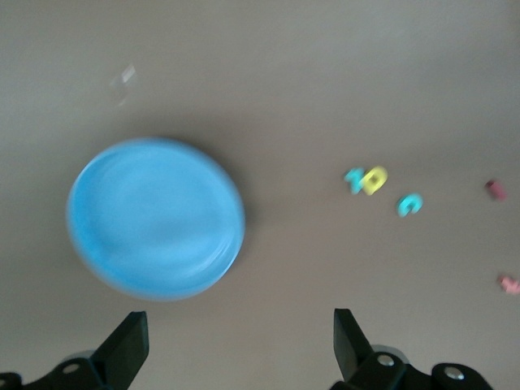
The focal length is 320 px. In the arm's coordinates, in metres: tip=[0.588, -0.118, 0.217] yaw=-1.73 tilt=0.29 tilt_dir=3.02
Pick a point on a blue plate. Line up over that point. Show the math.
Blue plate: pixel (156, 221)
Spot straight below the gripper: (251, 181)
Error right in the picture ≈ -0.115 m
Error up in the picture ≈ -0.045 m
Picture right, in the arm's axes = (cos(yaw), sin(yaw)) = (cos(-1.73), sin(-1.73)) = (-0.159, -0.987)
Picture up, in the arm's axes = (-sin(yaw), cos(yaw)) = (0.987, -0.159)
Move = error right × picture right + error up × picture up = -0.115 × (-0.159, -0.987) + (-0.045) × (0.987, -0.159) = (-0.026, 0.121) m
New position = tip + move = (0.588, -0.118) + (-0.026, 0.121) = (0.562, 0.003) m
Length of the move = √((-0.026)² + 0.121²) = 0.124 m
Lined up to begin with (within 0.02 m)? 0.124 ≥ 0.02, so no
